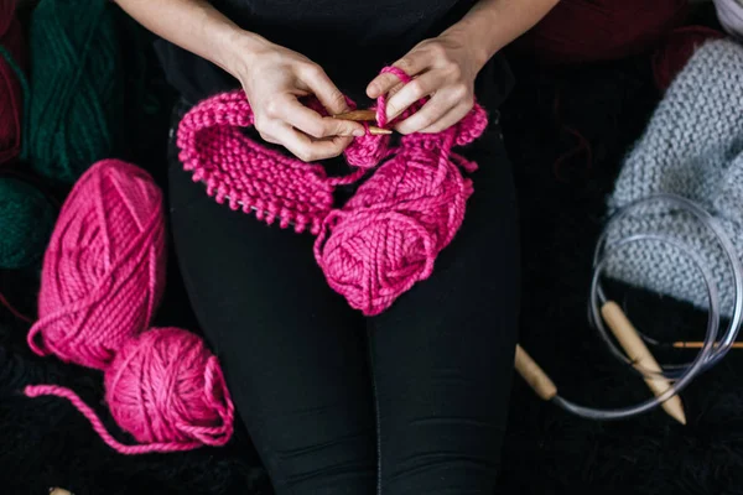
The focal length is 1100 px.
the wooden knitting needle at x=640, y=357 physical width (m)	0.02
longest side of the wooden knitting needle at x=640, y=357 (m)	0.14
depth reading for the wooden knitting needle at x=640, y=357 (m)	1.09
